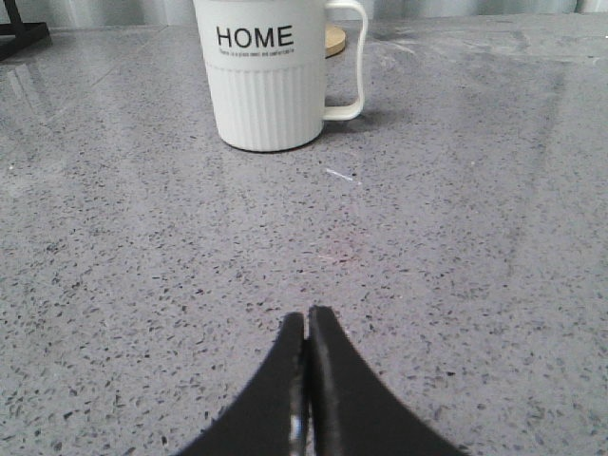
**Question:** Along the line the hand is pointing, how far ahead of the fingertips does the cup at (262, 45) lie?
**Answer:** Looks like 7.5 in.

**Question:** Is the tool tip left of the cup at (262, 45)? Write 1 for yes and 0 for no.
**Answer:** 0

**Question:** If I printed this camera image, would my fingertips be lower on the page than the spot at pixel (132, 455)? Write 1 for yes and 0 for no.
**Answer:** 0.

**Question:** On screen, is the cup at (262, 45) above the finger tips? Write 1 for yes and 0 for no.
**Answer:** 1.

